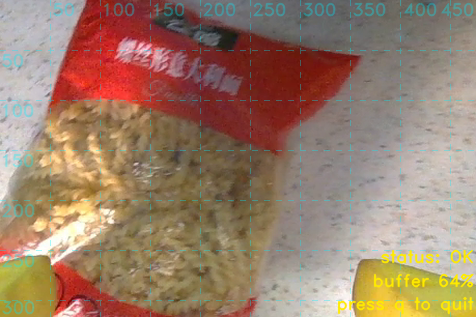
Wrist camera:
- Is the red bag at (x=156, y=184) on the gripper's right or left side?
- Left.
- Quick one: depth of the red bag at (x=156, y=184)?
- 22.0 centimetres.
